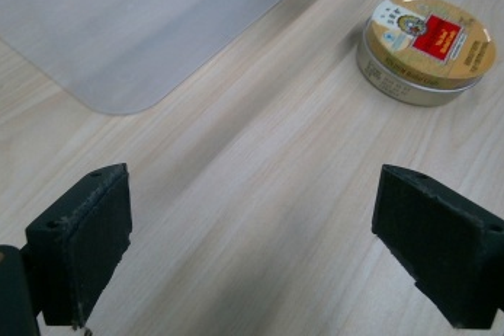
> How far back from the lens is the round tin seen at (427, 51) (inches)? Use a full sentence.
From where the picture was taken, the round tin seen at (427, 51) is about 6.7 in away.
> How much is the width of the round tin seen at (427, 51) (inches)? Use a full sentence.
Edge to edge, the round tin seen at (427, 51) spans 2.6 in.
